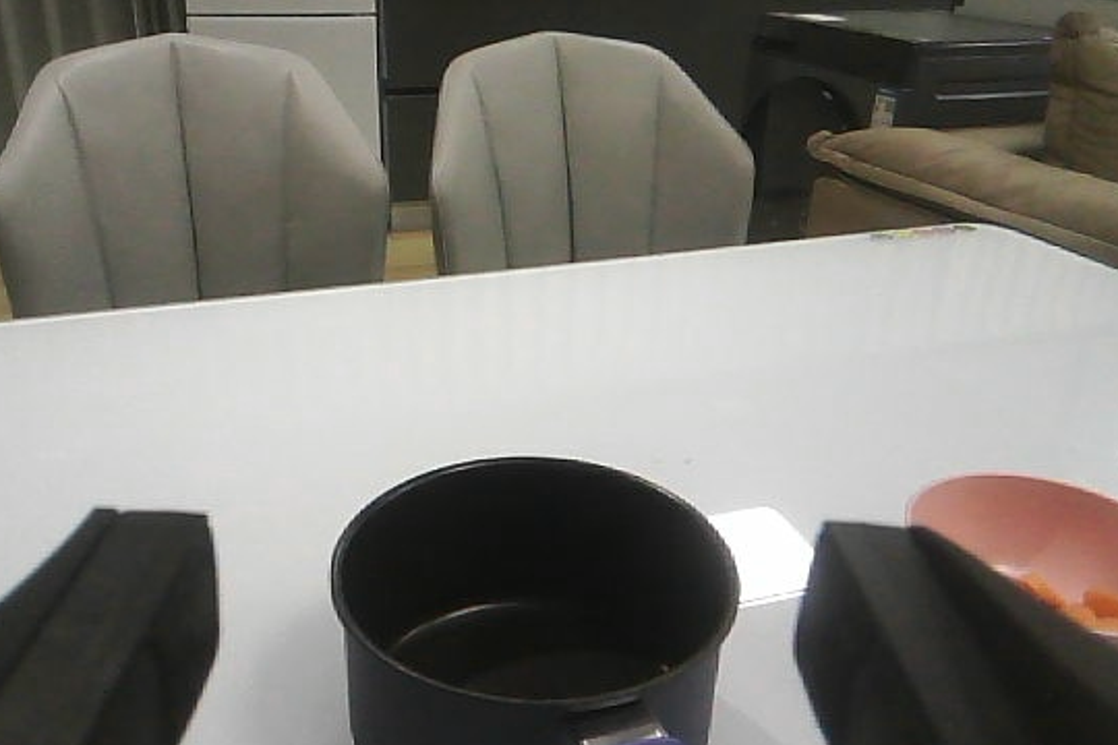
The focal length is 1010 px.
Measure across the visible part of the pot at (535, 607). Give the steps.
True size ≈ 15.1 cm
Opposite edges: (353, 728), (717, 659)
Apparent size = sqrt((717 - 353)^2 + (728 - 659)^2) = 370 px
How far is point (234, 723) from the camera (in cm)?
45.4
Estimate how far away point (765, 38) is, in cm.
241.8
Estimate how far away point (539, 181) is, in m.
1.46
